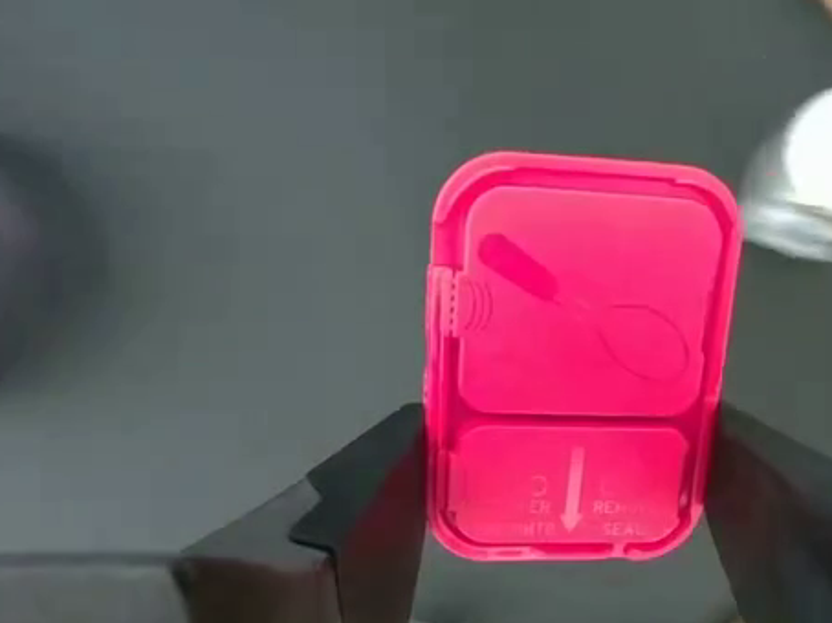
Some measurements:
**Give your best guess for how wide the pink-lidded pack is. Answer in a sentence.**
Width-wise, the pink-lidded pack comes in at 0.047 metres.

